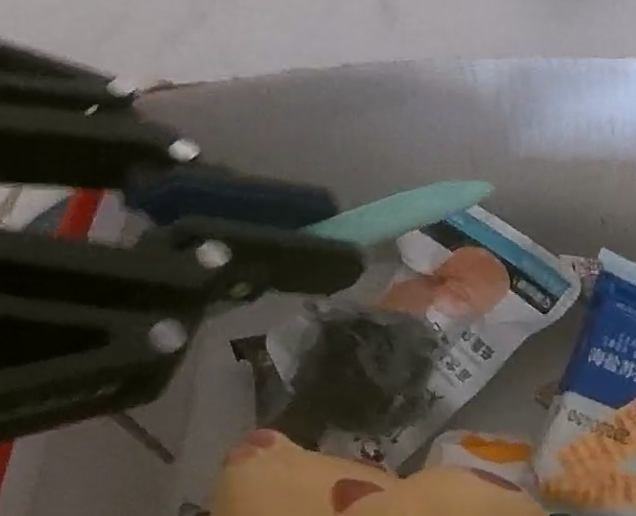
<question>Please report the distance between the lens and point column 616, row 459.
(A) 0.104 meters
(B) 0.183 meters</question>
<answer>(B) 0.183 meters</answer>
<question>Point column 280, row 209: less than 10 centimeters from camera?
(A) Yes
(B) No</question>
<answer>(B) No</answer>
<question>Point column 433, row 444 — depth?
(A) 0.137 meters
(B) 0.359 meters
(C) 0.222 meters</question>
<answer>(C) 0.222 meters</answer>
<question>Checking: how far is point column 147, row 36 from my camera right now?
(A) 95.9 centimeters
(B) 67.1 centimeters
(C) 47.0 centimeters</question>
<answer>(C) 47.0 centimeters</answer>
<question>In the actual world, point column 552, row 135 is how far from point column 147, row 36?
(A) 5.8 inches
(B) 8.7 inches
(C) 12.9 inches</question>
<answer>(C) 12.9 inches</answer>
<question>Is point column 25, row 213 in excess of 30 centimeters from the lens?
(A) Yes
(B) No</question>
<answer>(A) Yes</answer>
